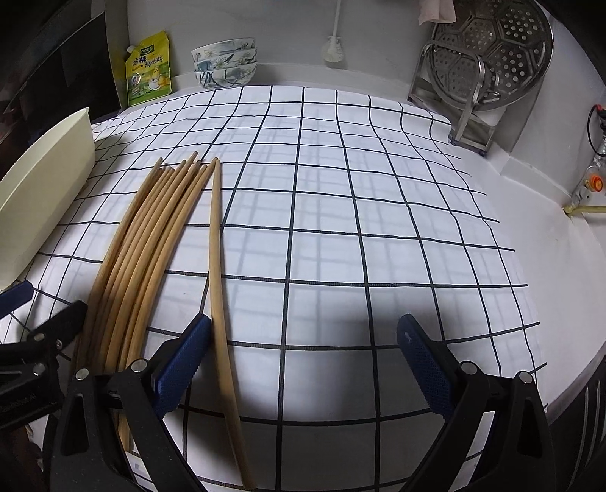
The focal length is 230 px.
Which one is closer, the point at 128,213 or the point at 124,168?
the point at 128,213

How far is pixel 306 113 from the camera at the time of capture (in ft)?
0.886

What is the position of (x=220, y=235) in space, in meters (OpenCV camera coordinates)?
(-0.056, -0.015, 0.148)

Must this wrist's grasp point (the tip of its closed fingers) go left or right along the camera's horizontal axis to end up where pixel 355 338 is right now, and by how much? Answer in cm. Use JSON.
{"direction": "right", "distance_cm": 2.6}

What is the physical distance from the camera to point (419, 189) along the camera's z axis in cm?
19.3

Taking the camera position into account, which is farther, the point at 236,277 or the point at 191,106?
the point at 191,106

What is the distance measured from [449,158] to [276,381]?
31.3 centimetres

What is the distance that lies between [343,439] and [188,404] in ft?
0.255

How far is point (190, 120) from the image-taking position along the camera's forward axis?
9.94 inches

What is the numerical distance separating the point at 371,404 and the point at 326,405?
23mm

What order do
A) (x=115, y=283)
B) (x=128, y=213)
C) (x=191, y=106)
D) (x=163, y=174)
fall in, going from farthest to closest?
1. (x=191, y=106)
2. (x=163, y=174)
3. (x=128, y=213)
4. (x=115, y=283)

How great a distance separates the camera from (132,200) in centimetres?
15.3

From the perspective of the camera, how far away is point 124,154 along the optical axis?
210mm

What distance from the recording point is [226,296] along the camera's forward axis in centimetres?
12.5

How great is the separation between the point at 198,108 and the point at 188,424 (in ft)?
1.221

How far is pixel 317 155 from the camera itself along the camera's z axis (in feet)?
0.687

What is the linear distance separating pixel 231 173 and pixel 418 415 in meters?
0.221

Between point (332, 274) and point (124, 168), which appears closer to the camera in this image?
point (332, 274)

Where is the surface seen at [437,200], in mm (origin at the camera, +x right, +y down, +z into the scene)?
(124, -54, 187)

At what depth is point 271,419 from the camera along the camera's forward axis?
90 millimetres

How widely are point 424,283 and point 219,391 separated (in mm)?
136

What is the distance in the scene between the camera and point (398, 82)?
37.8cm

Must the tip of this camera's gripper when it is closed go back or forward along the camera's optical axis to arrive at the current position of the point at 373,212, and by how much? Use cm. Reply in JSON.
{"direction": "forward", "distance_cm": 4.1}

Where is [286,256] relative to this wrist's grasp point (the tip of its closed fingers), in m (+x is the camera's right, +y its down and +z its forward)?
(-0.012, -0.037, 0.014)

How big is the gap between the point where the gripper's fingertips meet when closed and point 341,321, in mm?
21

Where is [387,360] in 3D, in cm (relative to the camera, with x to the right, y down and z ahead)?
(4.4, 5.4, 10.9)

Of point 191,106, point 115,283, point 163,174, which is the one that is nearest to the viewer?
point 115,283
